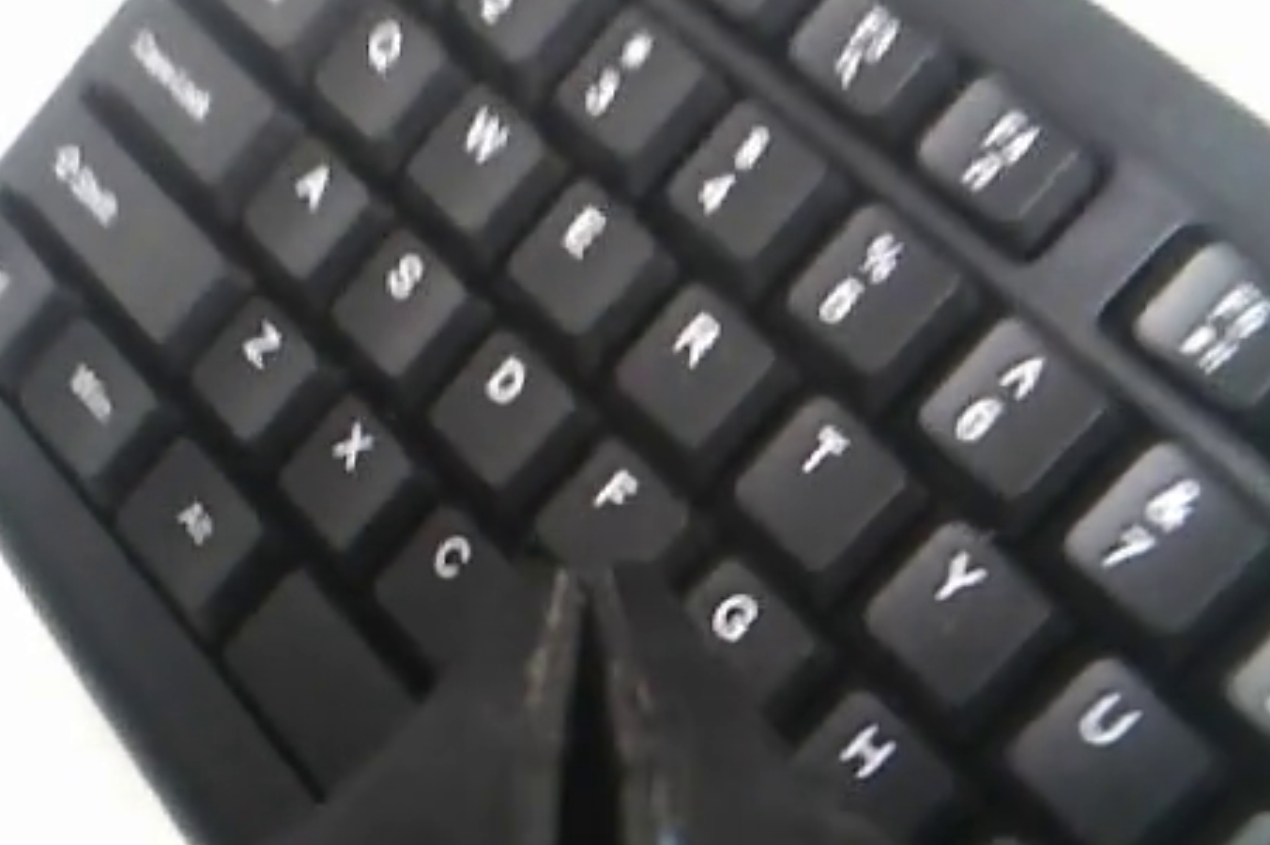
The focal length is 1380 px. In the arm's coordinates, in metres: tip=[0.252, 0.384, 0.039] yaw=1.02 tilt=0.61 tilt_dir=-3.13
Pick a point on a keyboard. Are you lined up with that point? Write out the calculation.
Keyboard: at (578, 173)
Where the gripper would land if lowered straight down: (681, 703)
Gap right in the image ≈ -0.014 m
Gap up in the image ≈ 0.062 m
Image right, in the arm's axes = (cos(yaw), sin(yaw)) = (cos(1.02), sin(1.02)) = (0.523, 0.852)
Image up, in the arm's axes = (-sin(yaw), cos(yaw)) = (-0.852, 0.523)
Move = gap right * image right + gap up * image up = -0.014 * (0.523, 0.852) + 0.062 * (-0.852, 0.523) = (-0.060, 0.020) m
Target = tip + move = (0.252, 0.384) + (-0.060, 0.020) = (0.192, 0.404) m
Length of the move = sqrt((-0.060)^2 + 0.020^2) = 0.063 m
Lined up (within 0.02 m)? 0.063 >= 0.02, so no
